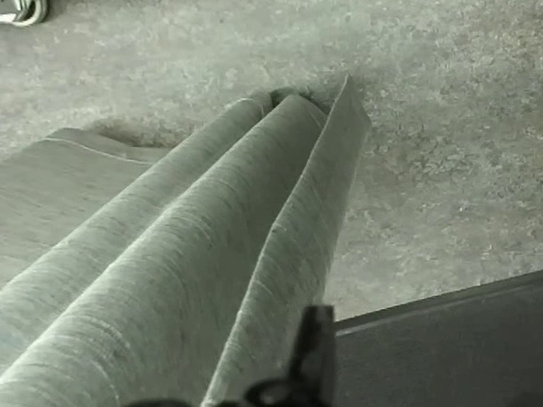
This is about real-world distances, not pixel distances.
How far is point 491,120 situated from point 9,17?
2.964 ft

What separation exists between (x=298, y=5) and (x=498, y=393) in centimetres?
95.0

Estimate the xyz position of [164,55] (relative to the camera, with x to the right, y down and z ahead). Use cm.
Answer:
(-20.0, -28.4, 134.8)

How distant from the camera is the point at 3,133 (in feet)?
4.760

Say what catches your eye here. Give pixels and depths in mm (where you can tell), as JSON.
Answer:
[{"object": "curtain", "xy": [108, 305]}, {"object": "dark-edged grey wall", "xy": [488, 349], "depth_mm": 1420}]

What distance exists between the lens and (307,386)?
0.395 feet

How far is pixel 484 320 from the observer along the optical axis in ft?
4.601

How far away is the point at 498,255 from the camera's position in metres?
1.360

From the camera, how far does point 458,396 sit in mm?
1466

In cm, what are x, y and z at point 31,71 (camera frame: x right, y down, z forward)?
(-45.6, -25.4, 140.1)

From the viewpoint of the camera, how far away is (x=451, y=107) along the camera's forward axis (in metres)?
1.286

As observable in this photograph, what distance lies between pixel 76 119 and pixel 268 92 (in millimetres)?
392

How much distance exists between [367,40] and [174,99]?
1.311ft

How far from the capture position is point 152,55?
4.433 ft

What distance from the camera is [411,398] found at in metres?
1.486

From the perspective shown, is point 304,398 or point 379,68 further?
point 379,68

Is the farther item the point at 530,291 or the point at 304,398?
the point at 530,291
